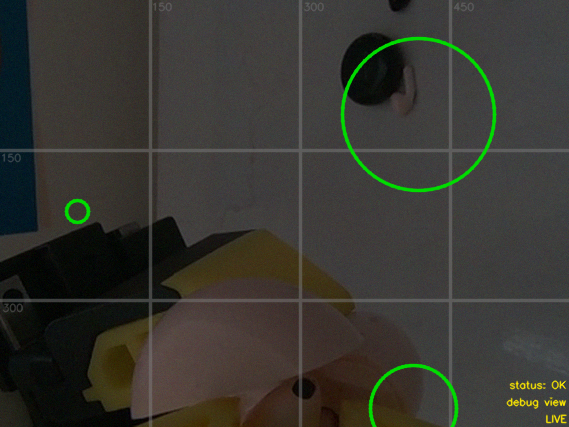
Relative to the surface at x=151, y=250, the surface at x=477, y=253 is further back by 159 mm.
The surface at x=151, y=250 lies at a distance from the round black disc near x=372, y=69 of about 241 mm.
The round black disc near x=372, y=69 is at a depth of 369 mm.
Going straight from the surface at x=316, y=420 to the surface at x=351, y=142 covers 346 mm.
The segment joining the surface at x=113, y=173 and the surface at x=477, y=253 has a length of 520 mm.
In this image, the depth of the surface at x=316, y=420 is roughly 85 mm.
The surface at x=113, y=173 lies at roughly 716 mm from the camera.
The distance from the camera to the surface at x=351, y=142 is 416 mm.
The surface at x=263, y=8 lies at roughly 484 mm from the camera.
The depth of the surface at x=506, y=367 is 331 mm.
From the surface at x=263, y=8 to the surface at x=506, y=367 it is 354 mm.
